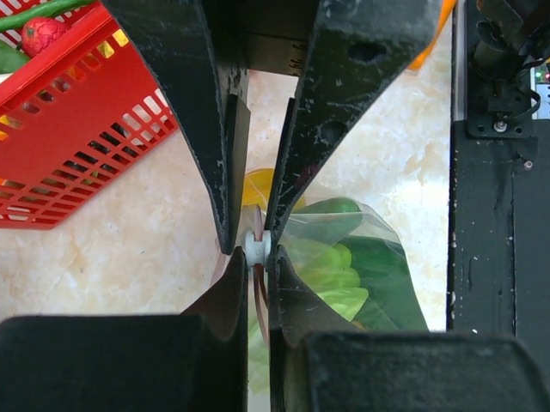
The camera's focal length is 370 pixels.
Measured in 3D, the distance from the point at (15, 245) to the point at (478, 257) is 0.58 m.
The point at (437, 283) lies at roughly 0.42 m from the camera.
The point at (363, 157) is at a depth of 0.46 m.
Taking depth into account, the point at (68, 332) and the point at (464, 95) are 0.51 m apart.
